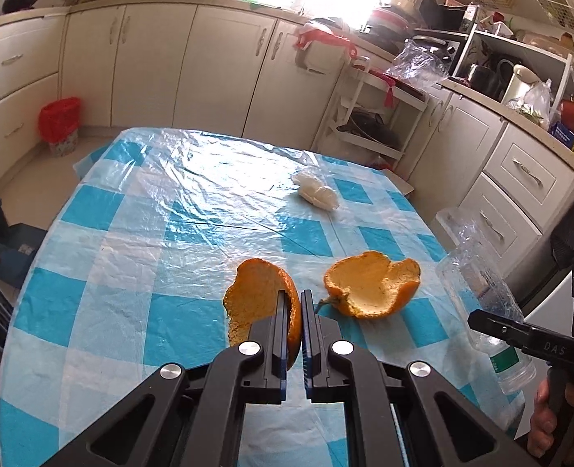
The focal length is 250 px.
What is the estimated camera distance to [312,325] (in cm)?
8.6

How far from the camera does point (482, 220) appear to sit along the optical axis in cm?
65.9

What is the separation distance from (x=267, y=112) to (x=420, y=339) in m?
1.156

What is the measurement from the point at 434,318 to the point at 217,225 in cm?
24.0

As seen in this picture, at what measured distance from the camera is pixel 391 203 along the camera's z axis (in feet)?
1.262

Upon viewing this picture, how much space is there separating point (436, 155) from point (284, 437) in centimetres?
108.8

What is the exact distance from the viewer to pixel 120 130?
1022 mm

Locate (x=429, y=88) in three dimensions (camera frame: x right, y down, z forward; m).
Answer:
(0.655, -0.670, 0.893)

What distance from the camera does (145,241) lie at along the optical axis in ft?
0.626

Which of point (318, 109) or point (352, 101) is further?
point (318, 109)

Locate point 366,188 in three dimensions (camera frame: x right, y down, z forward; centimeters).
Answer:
(12.9, -7.3, 39.5)

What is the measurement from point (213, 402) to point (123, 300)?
0.136m

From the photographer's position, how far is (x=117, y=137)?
0.924 feet

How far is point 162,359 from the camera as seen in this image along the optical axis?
129mm

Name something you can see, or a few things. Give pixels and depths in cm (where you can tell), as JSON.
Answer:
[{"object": "crumpled white tissue", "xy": [317, 193], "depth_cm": 30.8}, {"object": "red-lined bin", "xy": [60, 125]}, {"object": "blue-checked table", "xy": [136, 230], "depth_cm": 19.5}]

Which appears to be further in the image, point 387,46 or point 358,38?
point 387,46

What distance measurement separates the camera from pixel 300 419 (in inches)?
4.93
